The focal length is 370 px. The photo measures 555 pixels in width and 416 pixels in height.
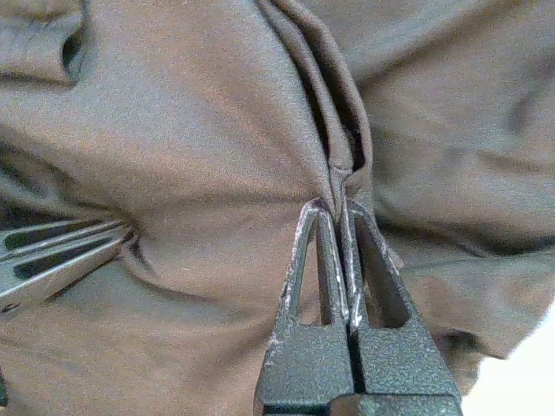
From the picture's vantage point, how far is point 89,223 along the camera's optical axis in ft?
0.603

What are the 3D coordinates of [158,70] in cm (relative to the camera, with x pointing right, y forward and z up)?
(-4.7, 15.0, 5.4)

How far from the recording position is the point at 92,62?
0.157 meters

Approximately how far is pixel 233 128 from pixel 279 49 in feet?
0.111

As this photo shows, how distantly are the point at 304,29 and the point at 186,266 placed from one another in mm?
109

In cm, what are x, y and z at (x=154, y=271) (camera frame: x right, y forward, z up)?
(-5.7, 17.7, -2.9)

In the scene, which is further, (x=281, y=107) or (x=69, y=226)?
(x=69, y=226)

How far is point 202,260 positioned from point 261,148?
0.057 m

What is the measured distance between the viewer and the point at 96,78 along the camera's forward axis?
0.515ft

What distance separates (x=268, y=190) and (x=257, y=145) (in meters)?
0.018

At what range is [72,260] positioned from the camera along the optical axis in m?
0.179

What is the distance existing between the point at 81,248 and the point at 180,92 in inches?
3.54

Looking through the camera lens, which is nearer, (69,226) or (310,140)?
(310,140)

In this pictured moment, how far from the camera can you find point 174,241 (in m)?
0.174

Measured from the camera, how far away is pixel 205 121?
0.485ft

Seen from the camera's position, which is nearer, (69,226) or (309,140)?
(309,140)

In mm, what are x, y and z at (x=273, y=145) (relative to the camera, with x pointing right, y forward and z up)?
(-1, 141, 24)

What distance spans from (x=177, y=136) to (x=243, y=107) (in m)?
0.029

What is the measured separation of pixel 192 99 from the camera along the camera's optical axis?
148 mm

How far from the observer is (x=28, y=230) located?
0.179 metres

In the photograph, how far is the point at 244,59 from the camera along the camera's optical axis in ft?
0.438
